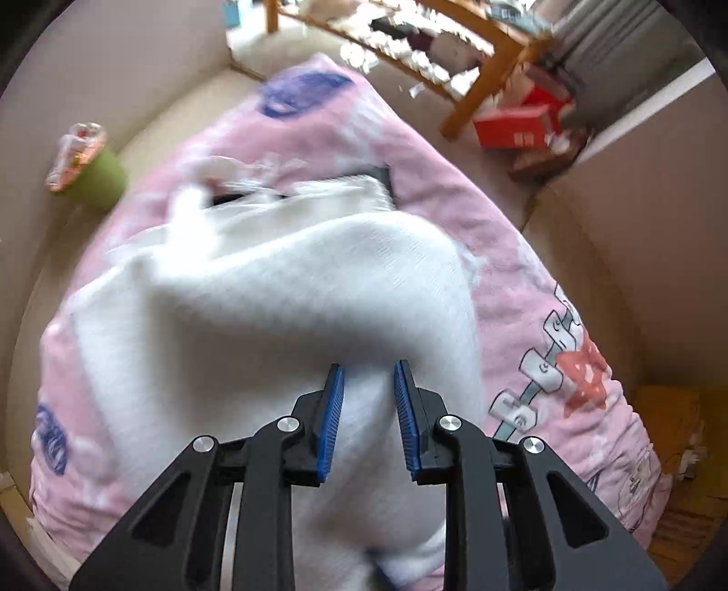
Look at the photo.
Input: Estimate the camera's range to pixel <257, 334>.
Output: 4.4 in
Input: Find the distance between pixel <274, 347> and the camera.
Output: 4.4 in
Input: Need to know the nearer one: pixel <494, 332> or pixel <264, 362>.
Output: pixel <264, 362>
Input: For this image, determine the depth of pixel <521, 306>.
Output: 10.0 in
